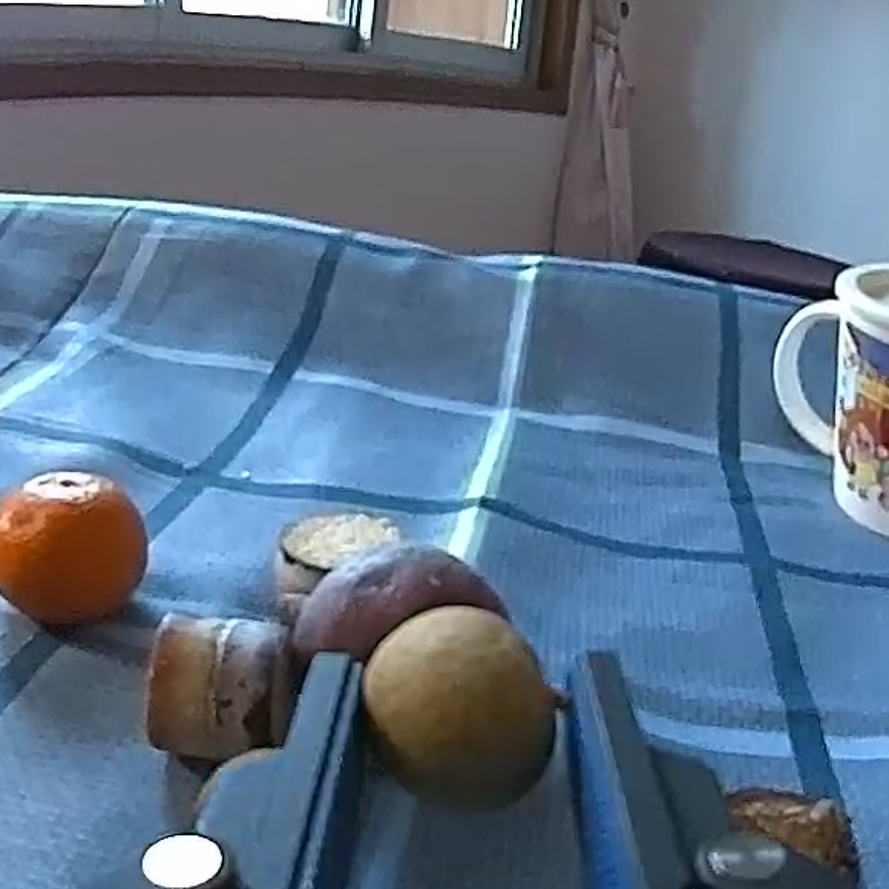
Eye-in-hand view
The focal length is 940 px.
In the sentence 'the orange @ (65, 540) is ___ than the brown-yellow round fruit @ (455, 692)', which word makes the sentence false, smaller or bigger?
Smaller.

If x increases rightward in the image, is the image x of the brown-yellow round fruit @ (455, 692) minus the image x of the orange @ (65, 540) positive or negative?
Positive.

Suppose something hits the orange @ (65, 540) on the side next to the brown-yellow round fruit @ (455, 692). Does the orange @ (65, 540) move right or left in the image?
Left.

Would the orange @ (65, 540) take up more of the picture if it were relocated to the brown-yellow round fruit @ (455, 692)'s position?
Yes.

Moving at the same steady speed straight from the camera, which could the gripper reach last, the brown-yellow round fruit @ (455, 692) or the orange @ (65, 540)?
The orange.

